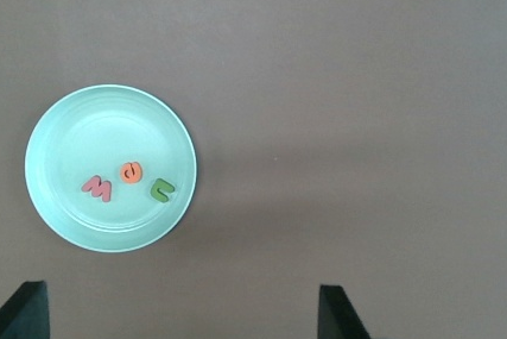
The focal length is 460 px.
Query: What does the blue plate measure across?
(A) 9.6 cm
(B) 13.8 cm
(C) 28.5 cm
(D) 19.9 cm
Result: D
Query: I want to know how far the blue plate is from the camera.
(A) 28.9 cm
(B) 55.2 cm
Result: B
